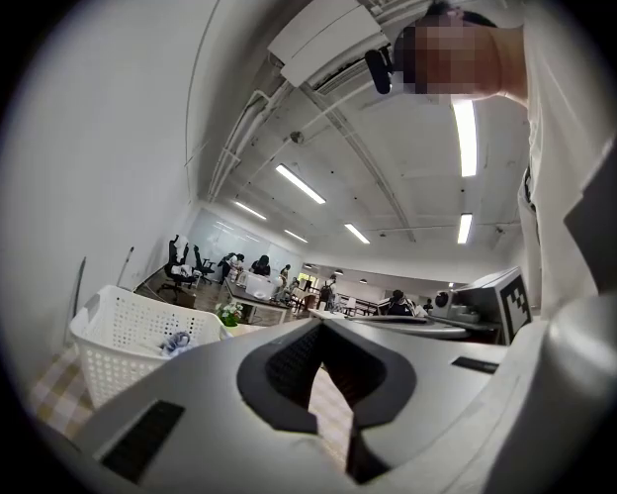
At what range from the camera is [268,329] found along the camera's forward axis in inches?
3.41

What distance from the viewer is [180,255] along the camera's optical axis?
8.266ft

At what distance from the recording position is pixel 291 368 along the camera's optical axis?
0.071 m

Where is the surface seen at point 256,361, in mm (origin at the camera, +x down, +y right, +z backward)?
(51, -23, -55)

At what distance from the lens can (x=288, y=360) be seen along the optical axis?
70mm

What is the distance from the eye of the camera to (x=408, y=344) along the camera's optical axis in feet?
0.193

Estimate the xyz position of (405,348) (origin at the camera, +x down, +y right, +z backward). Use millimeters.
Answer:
(50, 47, -57)

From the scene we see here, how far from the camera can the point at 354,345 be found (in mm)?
71

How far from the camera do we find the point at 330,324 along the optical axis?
9.5cm

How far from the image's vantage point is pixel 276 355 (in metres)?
0.063

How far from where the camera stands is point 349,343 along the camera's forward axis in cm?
7.5
